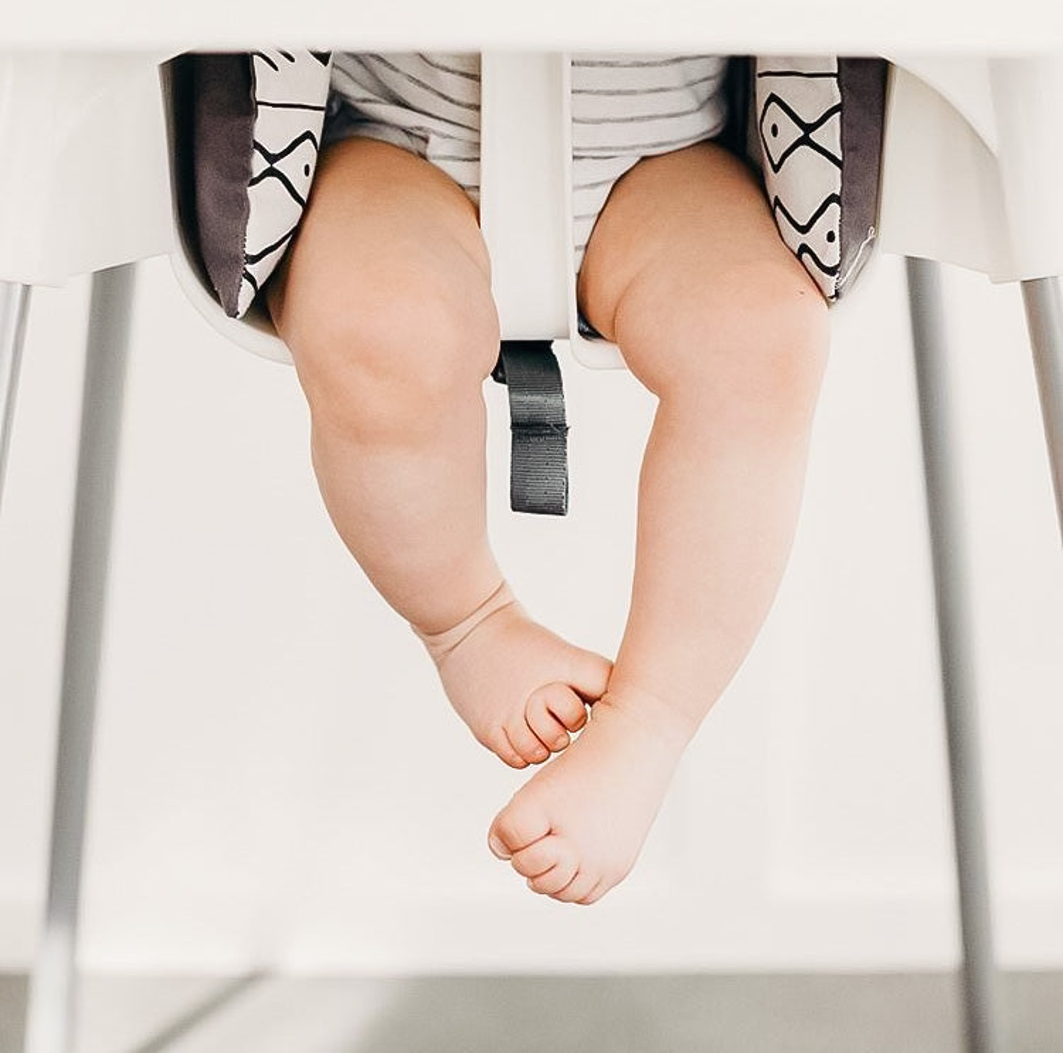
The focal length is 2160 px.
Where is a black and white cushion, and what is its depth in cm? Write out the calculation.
Pixel: (287, 146)
Opposite edges: (179, 169), (876, 158)
Size in pixels = √((876 - 179)² + (169 - 158)²) = 697 px
True size ≈ 29.3 cm
Depth = focal length × true size / size in pixels = 2160 × 29.3 / 697 = 90.8 cm
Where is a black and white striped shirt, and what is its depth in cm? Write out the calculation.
Pixel: (600, 112)
Opposite edges: (330, 107), (724, 118)
Size in pixels = √((724 - 330)² + (118 - 107)²) = 394 px
True size ≈ 17.7 cm
Depth = focal length × true size / size in pixels = 2160 × 17.7 / 394 = 97.0 cm
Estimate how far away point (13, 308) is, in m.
0.742
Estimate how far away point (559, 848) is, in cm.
82.5
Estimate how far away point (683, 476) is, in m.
0.884
